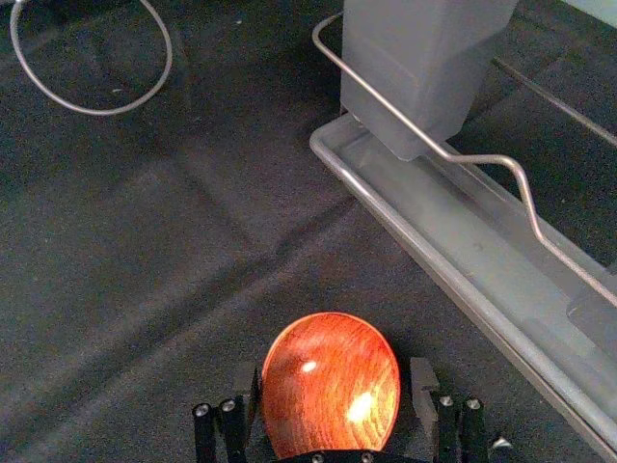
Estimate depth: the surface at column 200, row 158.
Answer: 273 mm
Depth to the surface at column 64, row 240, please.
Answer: 254 mm
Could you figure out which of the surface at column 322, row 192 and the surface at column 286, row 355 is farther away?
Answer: the surface at column 322, row 192
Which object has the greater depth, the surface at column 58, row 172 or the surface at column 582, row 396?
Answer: the surface at column 58, row 172
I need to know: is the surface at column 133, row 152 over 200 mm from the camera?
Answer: yes
